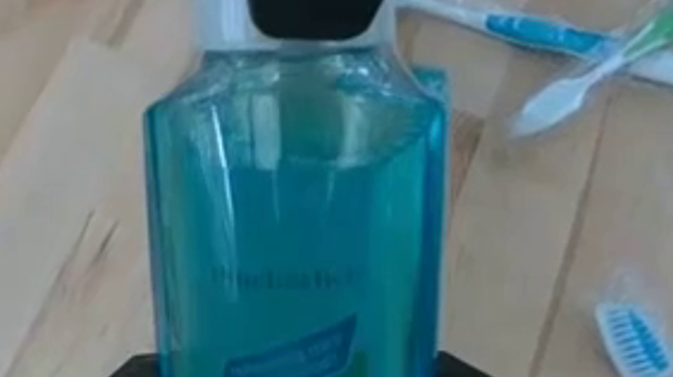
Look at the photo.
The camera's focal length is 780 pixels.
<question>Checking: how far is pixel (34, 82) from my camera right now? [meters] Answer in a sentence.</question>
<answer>Pixel (34, 82) is at a depth of 0.315 m.</answer>
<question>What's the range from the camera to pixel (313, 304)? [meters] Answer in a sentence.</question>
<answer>The z-distance from the camera to pixel (313, 304) is 0.087 m.</answer>
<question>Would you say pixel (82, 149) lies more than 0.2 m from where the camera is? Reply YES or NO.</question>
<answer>YES</answer>
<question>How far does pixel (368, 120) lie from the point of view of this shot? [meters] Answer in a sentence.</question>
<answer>The distance between the lens and pixel (368, 120) is 0.088 m.</answer>
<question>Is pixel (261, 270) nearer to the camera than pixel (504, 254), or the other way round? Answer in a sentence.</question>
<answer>Of pixel (504, 254) and pixel (261, 270), the one in front from the camera's view is pixel (261, 270).</answer>
